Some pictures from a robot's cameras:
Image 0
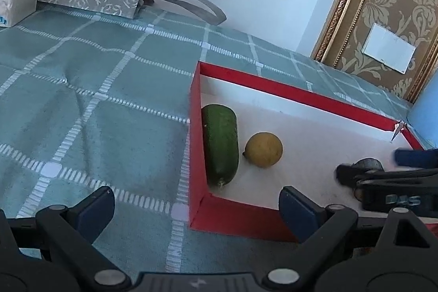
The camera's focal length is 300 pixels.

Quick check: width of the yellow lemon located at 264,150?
Approx. 32mm
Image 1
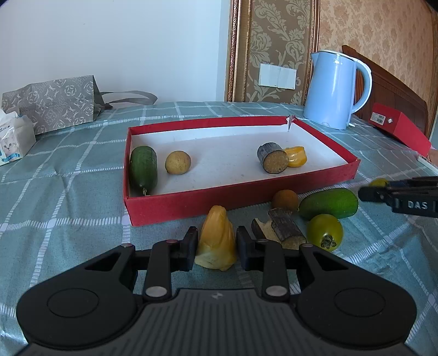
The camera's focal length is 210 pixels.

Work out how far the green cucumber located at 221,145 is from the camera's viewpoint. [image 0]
Approx. 207mm
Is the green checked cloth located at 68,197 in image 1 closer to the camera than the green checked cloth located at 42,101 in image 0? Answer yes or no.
Yes
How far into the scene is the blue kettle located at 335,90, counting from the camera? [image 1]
Approx. 481mm
